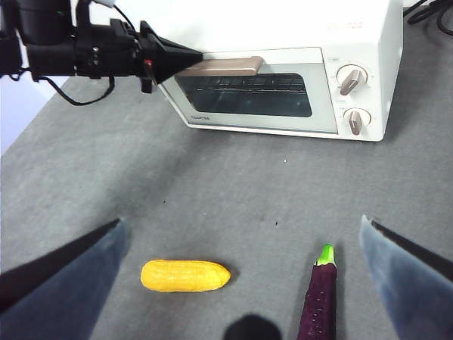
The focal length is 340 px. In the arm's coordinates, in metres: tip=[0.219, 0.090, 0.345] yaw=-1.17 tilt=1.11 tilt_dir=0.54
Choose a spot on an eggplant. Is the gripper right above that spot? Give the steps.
Eggplant: pixel (319, 308)
Where the gripper would land: below the image
Offset right in the image: about 0.002 m
Offset up in the image: about 0.064 m
Image right, in the arm's axes = (cos(yaw), sin(yaw)) = (cos(-1.17), sin(-1.17)) = (0.390, -0.921)
Image up, in the arm's axes = (-sin(yaw), cos(yaw)) = (0.921, 0.390)
Move = offset right * image right + offset up * image up = 0.002 * (0.390, -0.921) + 0.064 * (0.921, 0.390) = (0.060, 0.023) m
Target = tip + move = (0.219, 0.090) + (0.060, 0.023) = (0.279, 0.113) m
Distance to move = sqrt(0.060^2 + 0.023^2) = 0.064 m
Lined up (within 0.02 m)? 0.064 >= 0.02, so no
